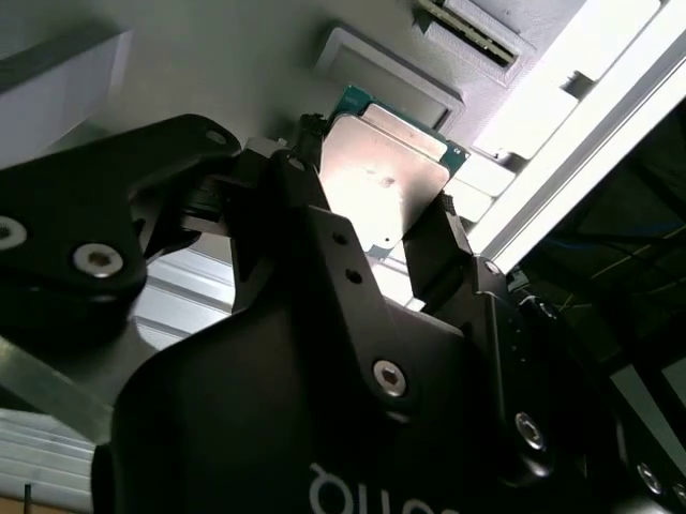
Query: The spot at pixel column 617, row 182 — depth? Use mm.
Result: The spot at pixel column 617, row 182 sits about 1064 mm away.
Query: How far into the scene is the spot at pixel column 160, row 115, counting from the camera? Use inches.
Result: Estimated at 7.1 in.
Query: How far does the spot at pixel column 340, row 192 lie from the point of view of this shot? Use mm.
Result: Approximately 147 mm.
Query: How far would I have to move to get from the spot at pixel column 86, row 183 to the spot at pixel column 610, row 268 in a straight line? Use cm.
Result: Close to 145.9 cm.
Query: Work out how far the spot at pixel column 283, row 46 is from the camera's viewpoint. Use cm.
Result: Maybe 16.2 cm.
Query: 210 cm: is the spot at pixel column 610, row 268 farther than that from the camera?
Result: No.
